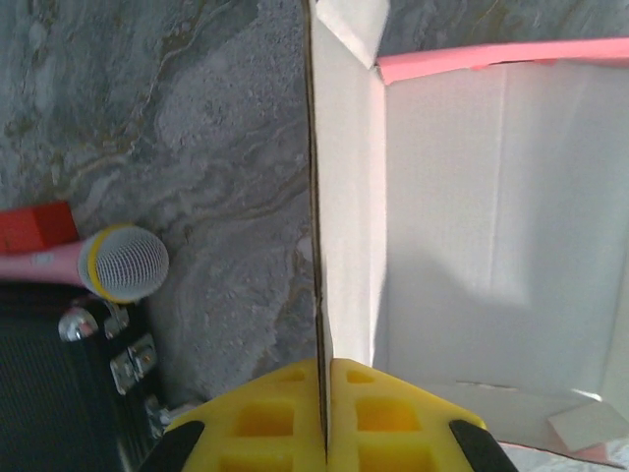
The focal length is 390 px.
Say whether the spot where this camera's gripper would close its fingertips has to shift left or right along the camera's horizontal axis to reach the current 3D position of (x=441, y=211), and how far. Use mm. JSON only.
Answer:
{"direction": "right", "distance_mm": 69}

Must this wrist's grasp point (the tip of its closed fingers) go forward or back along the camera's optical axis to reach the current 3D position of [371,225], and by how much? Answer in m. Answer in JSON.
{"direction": "forward", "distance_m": 0.122}

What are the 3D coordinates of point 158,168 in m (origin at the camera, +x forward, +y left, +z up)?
(0.263, 0.110, 0.047)

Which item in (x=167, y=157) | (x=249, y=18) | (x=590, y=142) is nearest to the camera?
(x=590, y=142)

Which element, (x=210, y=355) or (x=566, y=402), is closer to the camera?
(x=566, y=402)

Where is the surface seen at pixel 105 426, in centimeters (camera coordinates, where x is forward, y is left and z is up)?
(25.7, 14.4, -12.8)

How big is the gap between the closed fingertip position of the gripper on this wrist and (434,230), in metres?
0.153

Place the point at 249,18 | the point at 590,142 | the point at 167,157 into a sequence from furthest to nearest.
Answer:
the point at 167,157 → the point at 249,18 → the point at 590,142

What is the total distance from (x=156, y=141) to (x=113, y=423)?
193mm

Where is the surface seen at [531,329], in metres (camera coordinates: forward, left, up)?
(0.228, -0.126, -0.055)

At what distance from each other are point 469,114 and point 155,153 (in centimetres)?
19.9

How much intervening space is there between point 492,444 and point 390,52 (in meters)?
0.199

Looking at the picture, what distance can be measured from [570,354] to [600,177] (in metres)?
0.105

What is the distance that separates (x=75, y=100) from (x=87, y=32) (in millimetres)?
46

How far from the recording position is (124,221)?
283 millimetres

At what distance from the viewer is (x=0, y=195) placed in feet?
1.006

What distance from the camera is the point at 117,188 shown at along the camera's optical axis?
0.907ft

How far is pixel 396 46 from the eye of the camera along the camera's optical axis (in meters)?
0.205

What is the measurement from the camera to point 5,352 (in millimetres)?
256

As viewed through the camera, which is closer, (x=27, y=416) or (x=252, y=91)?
(x=252, y=91)

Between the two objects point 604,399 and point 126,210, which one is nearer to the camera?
point 604,399

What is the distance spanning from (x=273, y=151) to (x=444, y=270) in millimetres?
127

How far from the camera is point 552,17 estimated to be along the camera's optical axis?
0.185 m

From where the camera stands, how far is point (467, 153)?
209mm

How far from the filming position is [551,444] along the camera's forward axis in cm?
22.2

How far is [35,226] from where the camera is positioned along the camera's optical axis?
0.267 m

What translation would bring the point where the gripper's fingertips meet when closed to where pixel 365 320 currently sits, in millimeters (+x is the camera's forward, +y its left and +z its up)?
(128, -25, -13)
